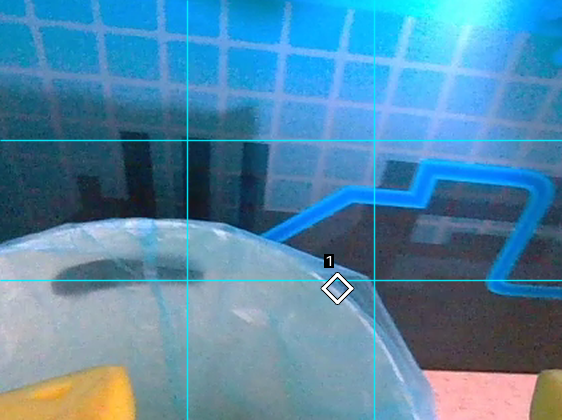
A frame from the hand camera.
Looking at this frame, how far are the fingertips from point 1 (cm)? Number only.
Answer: 19
